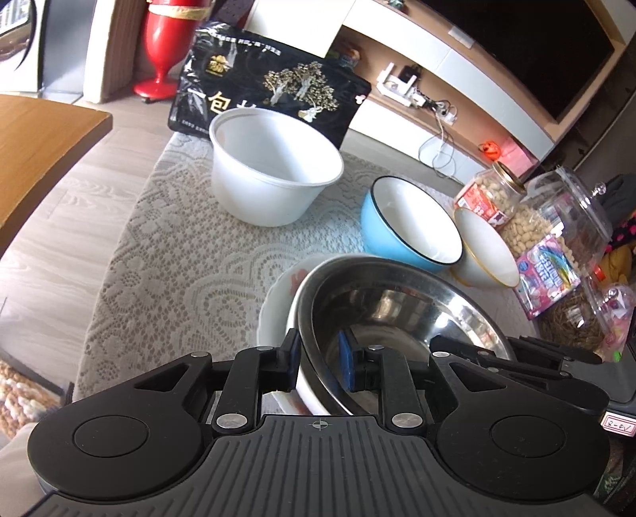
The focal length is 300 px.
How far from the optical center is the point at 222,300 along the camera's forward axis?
0.25m

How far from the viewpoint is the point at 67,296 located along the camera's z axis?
0.51m

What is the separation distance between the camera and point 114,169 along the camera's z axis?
77.1cm

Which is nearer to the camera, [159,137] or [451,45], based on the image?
[159,137]

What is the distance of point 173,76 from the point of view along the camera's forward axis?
1148mm

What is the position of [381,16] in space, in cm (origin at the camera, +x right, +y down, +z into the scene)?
(31.7, -126.1, 111.7)

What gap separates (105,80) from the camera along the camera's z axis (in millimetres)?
859

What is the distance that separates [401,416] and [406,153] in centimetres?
199.3

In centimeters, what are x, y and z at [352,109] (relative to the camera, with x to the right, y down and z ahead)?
(4.3, -20.1, 35.3)

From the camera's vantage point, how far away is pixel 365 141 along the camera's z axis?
1.66m

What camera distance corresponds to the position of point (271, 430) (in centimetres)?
5.6

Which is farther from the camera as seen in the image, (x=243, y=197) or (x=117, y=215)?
(x=117, y=215)

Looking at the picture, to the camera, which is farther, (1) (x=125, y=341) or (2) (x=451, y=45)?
(2) (x=451, y=45)

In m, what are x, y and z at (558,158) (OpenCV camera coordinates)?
(2.068, -0.899, 1.835)

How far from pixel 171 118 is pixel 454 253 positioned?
1.394ft

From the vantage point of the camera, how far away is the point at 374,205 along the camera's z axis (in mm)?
312

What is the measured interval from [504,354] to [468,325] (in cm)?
4.1

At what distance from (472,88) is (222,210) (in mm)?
1797

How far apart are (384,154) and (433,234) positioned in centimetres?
145.4

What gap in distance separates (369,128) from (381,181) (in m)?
1.52

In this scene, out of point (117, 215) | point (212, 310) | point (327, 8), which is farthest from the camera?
point (327, 8)

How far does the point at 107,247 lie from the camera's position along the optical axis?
24.75 inches

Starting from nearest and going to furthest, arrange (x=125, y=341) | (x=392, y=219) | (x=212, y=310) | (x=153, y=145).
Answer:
(x=125, y=341), (x=212, y=310), (x=392, y=219), (x=153, y=145)
